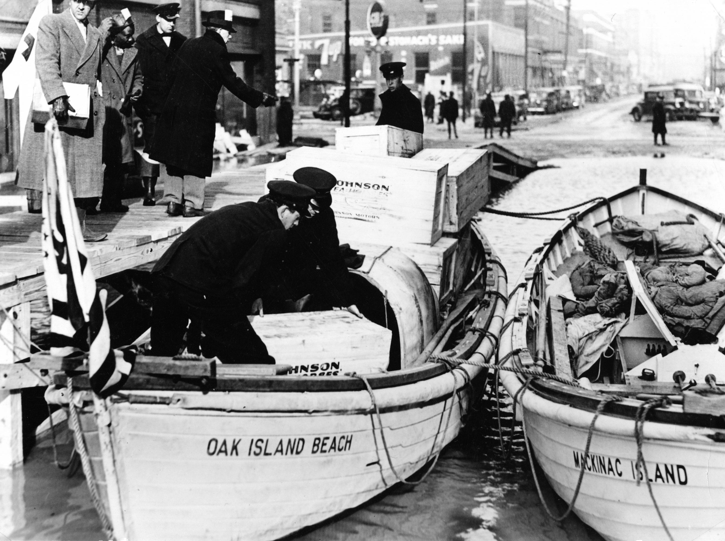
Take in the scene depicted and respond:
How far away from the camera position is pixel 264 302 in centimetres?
534

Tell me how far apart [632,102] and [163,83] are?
113 feet

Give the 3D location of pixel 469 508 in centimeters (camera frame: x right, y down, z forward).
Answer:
(64, 143, 462)

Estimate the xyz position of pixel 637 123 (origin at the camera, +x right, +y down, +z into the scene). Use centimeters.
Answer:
(1019, -542, 2850)

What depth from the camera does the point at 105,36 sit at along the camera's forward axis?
5609 millimetres

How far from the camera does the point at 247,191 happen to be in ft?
29.3

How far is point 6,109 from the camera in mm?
8703

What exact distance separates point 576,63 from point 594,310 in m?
28.5

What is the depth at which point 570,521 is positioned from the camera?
445 centimetres

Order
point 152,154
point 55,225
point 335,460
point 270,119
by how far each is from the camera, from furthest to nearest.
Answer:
point 270,119, point 152,154, point 335,460, point 55,225

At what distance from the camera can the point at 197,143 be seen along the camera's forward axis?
611cm

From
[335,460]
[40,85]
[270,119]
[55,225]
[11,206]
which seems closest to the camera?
[55,225]

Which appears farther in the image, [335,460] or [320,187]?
[320,187]

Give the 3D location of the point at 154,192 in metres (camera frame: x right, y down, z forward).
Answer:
(-2.18, -0.82, 8.09)

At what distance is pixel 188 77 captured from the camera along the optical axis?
6.06 meters

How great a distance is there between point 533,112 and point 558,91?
6.40 ft

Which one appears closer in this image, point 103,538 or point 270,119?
point 103,538

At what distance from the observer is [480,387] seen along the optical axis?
5.56 metres

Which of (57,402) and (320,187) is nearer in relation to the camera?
(57,402)

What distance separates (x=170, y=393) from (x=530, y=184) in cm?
1522

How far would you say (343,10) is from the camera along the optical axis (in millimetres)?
21828

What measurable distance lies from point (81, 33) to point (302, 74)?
24.0 metres

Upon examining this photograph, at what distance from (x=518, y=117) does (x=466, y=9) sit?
6486 mm
